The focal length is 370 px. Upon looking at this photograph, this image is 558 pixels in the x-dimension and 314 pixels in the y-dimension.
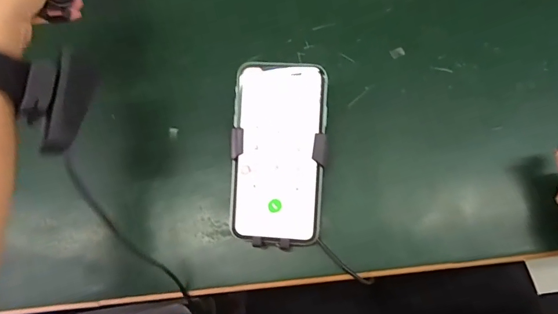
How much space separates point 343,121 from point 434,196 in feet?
0.358

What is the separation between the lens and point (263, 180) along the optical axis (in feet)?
1.022

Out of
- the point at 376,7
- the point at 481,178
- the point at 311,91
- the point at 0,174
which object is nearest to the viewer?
the point at 0,174

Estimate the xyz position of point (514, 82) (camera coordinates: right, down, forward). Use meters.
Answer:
(0.219, -0.069, 0.344)

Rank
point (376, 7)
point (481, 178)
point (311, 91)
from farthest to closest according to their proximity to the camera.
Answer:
1. point (376, 7)
2. point (481, 178)
3. point (311, 91)

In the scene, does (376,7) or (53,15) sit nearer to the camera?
(53,15)

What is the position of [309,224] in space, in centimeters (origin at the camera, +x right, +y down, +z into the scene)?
(2.5, 5.6, 30.8)

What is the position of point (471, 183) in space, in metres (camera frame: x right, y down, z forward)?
(0.177, 0.024, 0.339)

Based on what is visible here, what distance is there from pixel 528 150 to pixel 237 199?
27.0cm

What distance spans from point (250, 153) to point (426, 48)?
20.2cm

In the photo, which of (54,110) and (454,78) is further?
(454,78)

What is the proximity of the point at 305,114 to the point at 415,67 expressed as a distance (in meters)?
0.131

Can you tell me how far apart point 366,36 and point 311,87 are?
0.108 metres

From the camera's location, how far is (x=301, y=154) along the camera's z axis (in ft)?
1.015

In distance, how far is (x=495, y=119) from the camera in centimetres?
34.6

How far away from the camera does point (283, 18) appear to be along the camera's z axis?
377 mm

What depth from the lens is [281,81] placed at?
30.9 centimetres

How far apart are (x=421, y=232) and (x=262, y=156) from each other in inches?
6.46

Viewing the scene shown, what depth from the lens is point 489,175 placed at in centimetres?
33.9

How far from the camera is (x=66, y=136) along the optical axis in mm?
251

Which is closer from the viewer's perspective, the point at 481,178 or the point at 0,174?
the point at 0,174

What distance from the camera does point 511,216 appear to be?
0.328 metres

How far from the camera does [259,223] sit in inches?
12.21
